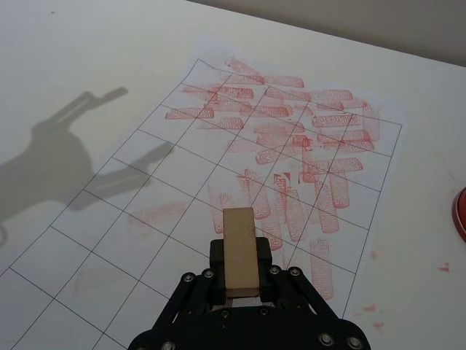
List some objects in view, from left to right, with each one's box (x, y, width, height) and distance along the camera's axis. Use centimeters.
white grid paper: [0, 59, 401, 290], 22.1 cm
red round container: [452, 188, 14, 54], 19.8 cm

